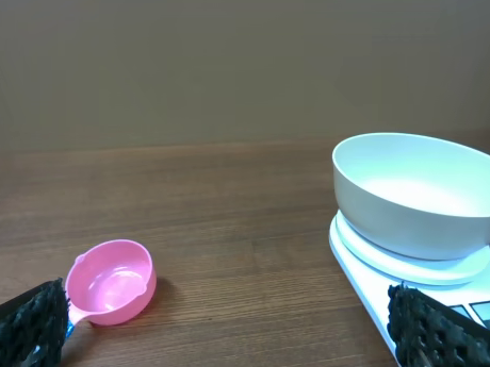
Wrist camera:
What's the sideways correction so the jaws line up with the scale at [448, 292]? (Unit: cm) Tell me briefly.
18.2 cm right.
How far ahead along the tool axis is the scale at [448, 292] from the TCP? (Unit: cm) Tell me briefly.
15.0 cm from the fingertips.
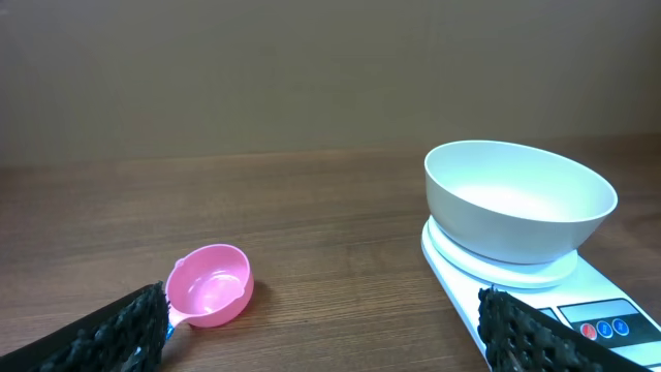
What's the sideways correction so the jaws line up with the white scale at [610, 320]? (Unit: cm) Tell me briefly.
23.2 cm right.
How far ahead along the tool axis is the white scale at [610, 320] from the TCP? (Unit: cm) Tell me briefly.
12.7 cm from the fingertips.
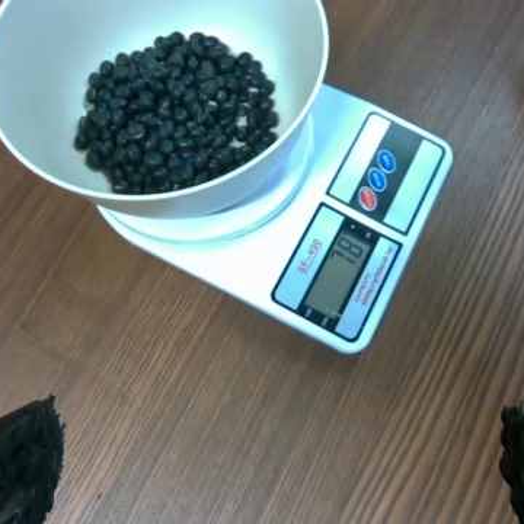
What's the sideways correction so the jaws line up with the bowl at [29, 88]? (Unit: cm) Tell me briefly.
13.7 cm left.
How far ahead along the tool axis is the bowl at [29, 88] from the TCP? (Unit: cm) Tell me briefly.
19.1 cm from the fingertips.
